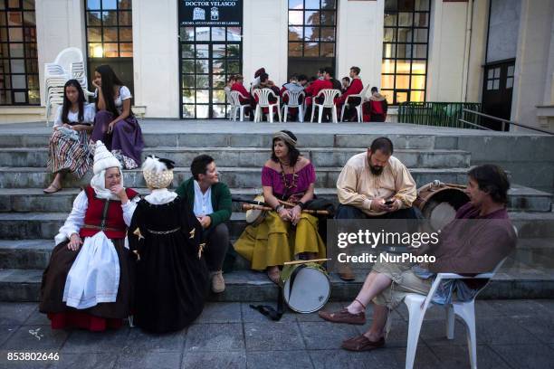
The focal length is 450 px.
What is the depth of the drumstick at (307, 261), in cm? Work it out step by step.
Edge pixels: (283, 263), (329, 259)
Physical size ≈ 35.4 cm
Size in pixels = √((329 − 283)² + (263 − 259)²) = 46 px
Distance from the camera = focal length × physical size ÷ size in pixels = 450 × 35.4 ÷ 46 = 346.3 cm
